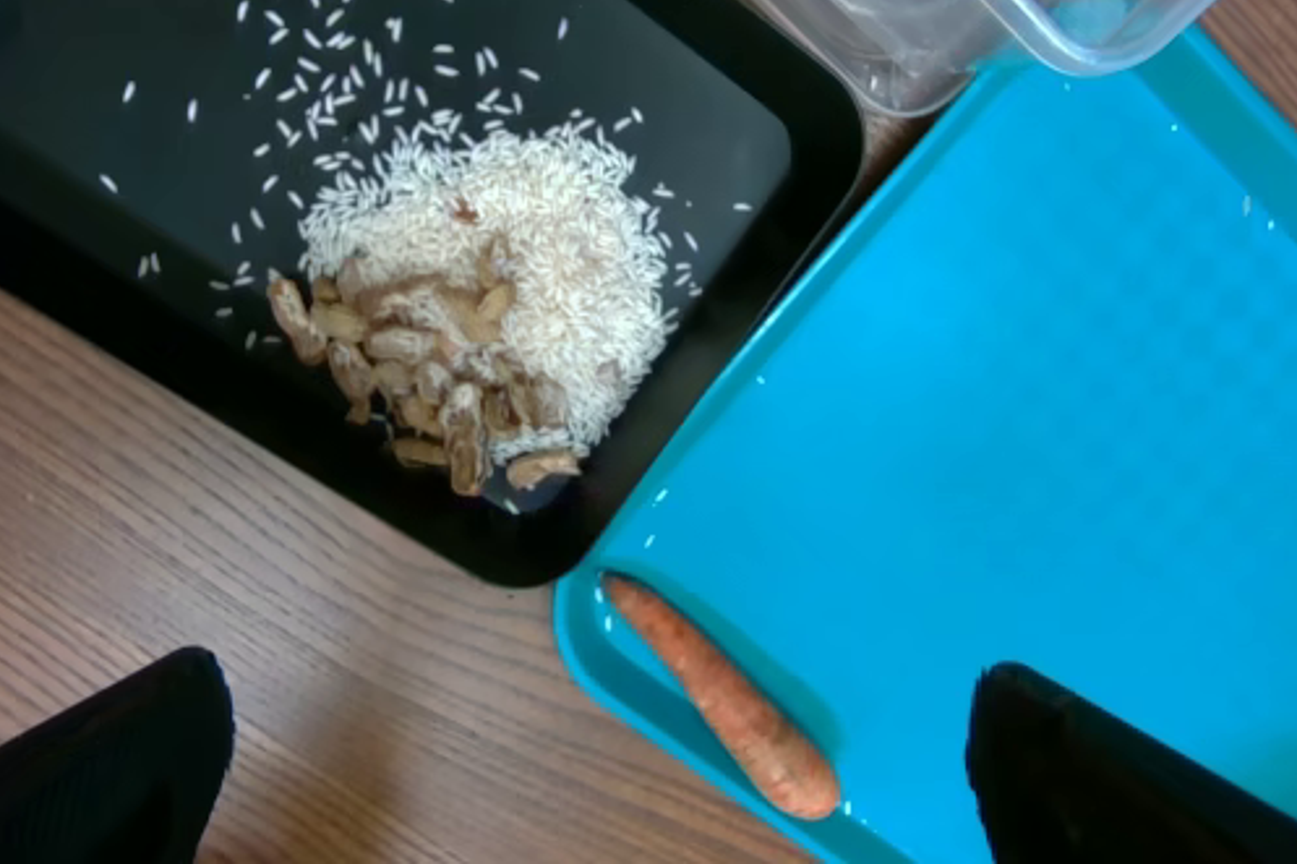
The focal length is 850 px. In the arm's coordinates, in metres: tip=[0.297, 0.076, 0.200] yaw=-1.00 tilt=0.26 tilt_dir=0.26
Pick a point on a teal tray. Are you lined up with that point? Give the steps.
Teal tray: pixel (1050, 455)
Where the gripper would land: (554, 377)
Gap right in the image ≈ 0.184 m
Gap up in the image ≈ -0.032 m
Image right, in the arm's axes = (cos(yaw), sin(yaw)) = (cos(-1.00), sin(-1.00)) = (0.540, -0.841)
Image up, in the arm's axes = (-sin(yaw), cos(yaw)) = (0.841, 0.540)
Move = gap right × image right + gap up × image up = 0.184 × (0.540, -0.841) + (-0.032) × (0.841, 0.540) = (0.072, -0.172) m
Goal = tip + move = (0.297, 0.076) + (0.072, -0.172) = (0.369, -0.096) m
Length of the move = √(0.072² + (-0.172)²) = 0.186 m
Lined up (within 0.02 m)? 0.186 ≥ 0.02, so no
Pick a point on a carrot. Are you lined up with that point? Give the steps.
Carrot: pixel (784, 760)
Where the gripper would land: (554, 377)
Gap right in the image ≈ 0.082 m
Gap up in the image ≈ -0.139 m
Image right, in the arm's axes = (cos(yaw), sin(yaw)) = (cos(-1.00), sin(-1.00)) = (0.540, -0.841)
Image up, in the arm's axes = (-sin(yaw), cos(yaw)) = (0.841, 0.540)
Move = gap right × image right + gap up × image up = 0.082 × (0.540, -0.841) + (-0.139) × (0.841, 0.540) = (-0.073, -0.144) m
Goal = tip + move = (0.297, 0.076) + (-0.073, -0.144) = (0.224, -0.068) m
Length of the move = √((-0.073)² + (-0.144)²) = 0.161 m
Lined up (within 0.02 m)? 0.161 ≥ 0.02, so no
